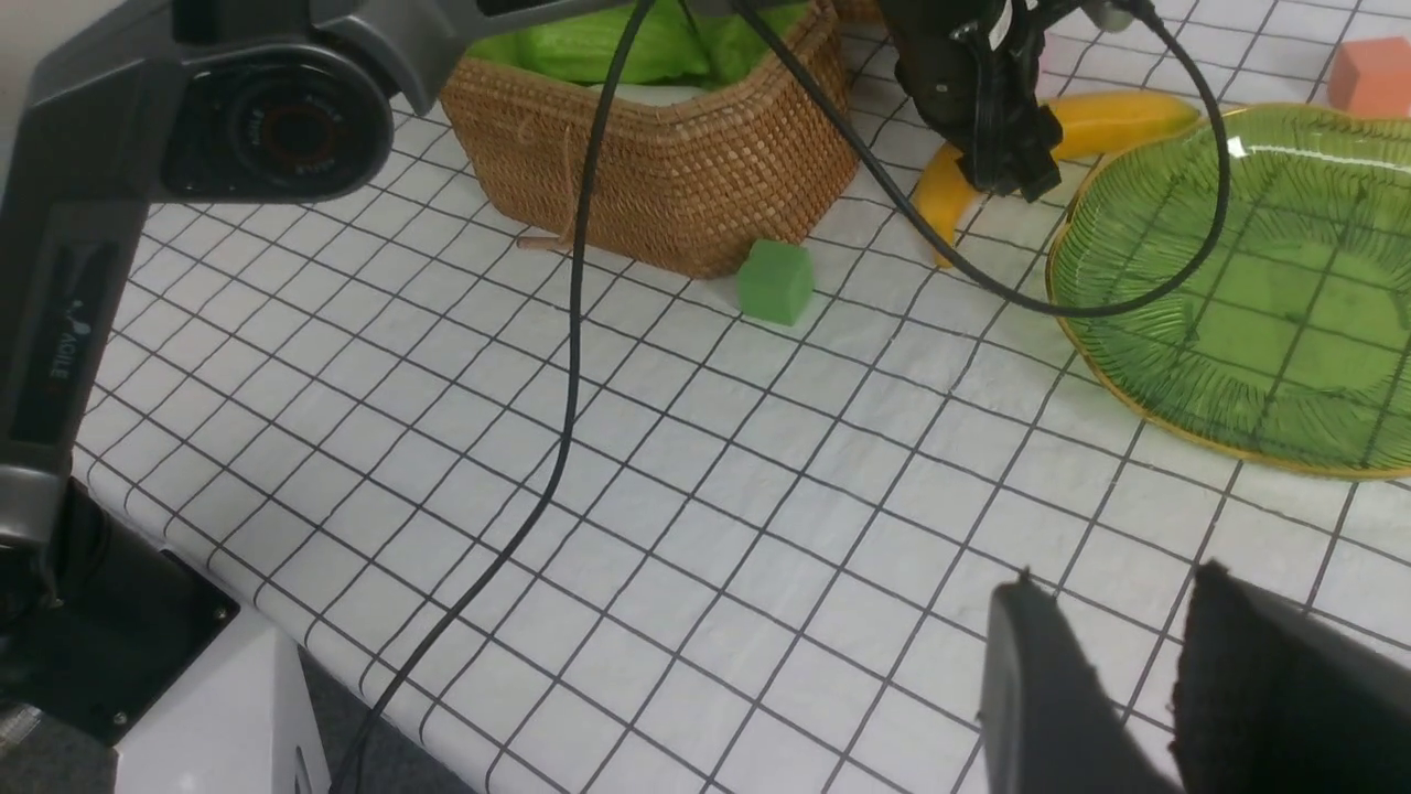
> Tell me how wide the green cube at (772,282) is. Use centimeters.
4.8 cm
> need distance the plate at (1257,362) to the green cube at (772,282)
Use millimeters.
264 mm
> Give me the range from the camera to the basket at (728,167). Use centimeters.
57.5 cm
